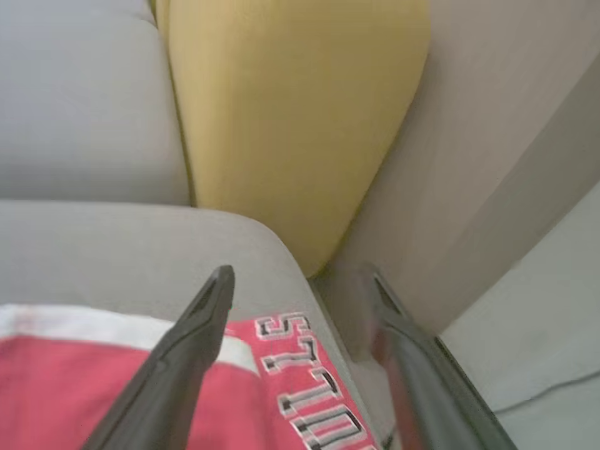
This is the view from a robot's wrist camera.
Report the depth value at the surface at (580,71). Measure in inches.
That's 13.4 in.

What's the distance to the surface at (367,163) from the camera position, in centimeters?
Close to 53.4 cm.

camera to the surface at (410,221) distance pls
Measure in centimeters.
54.0 cm, roughly.

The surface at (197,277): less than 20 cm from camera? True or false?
false

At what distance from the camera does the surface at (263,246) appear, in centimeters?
Somewhere near 39.9 cm.

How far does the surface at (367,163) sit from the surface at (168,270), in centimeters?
Looks like 36.9 cm.

